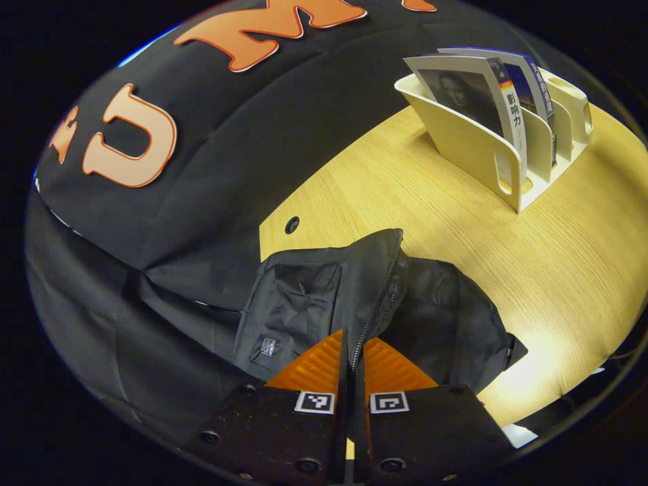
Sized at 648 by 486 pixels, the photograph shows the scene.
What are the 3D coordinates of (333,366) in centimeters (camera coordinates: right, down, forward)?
(0.3, 7.0, 9.2)

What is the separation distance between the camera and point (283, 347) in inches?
12.15

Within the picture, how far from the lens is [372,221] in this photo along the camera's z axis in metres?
0.402

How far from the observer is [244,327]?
1.200 feet

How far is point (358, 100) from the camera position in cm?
44.7

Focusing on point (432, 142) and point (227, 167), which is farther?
point (227, 167)

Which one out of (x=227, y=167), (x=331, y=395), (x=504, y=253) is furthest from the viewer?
(x=227, y=167)

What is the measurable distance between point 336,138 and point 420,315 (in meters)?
0.542

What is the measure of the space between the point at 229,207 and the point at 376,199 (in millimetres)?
454

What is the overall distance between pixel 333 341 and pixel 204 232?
704mm

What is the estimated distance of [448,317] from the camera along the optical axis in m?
0.200

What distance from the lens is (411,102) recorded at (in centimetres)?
26.0

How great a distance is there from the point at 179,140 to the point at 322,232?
17.93 inches

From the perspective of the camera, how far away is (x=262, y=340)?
336 mm

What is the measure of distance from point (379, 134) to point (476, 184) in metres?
0.335

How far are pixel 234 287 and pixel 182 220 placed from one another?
405mm

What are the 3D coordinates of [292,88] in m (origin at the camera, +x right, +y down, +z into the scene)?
(-0.085, -0.404, 0.375)

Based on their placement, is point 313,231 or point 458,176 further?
point 313,231

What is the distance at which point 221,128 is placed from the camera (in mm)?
406

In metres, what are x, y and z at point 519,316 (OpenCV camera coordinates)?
(0.247, 0.107, 0.175)

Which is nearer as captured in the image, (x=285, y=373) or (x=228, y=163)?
(x=285, y=373)

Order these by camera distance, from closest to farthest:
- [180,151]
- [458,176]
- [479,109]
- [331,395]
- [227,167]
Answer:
[331,395] < [479,109] < [458,176] < [180,151] < [227,167]

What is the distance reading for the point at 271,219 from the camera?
0.687 m
